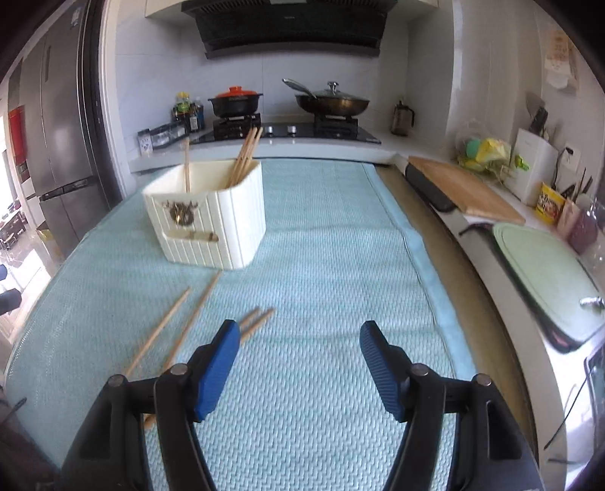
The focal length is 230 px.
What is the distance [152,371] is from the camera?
0.20 meters

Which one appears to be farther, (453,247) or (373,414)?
(453,247)

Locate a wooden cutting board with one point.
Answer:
(465, 192)

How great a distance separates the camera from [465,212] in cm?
34.4

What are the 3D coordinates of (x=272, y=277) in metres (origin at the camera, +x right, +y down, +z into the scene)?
(-0.037, 0.022, 0.318)

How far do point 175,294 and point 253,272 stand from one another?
11.8cm

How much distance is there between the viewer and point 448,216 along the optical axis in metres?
0.39

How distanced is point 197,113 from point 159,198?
1097mm

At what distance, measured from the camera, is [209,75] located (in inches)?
36.01

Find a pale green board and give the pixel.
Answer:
(548, 275)

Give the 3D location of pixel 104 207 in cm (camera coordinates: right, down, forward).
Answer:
(-88.9, -24.9, 76.5)

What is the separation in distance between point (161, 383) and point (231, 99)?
1.03 meters

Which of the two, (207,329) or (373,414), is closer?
(373,414)

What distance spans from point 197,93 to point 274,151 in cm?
82.6

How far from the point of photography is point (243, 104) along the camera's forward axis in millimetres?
796

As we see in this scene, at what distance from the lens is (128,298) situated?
0.925 ft

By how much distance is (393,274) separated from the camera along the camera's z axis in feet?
1.08

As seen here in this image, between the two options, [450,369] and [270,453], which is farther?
[450,369]

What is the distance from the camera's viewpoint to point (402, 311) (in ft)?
0.91
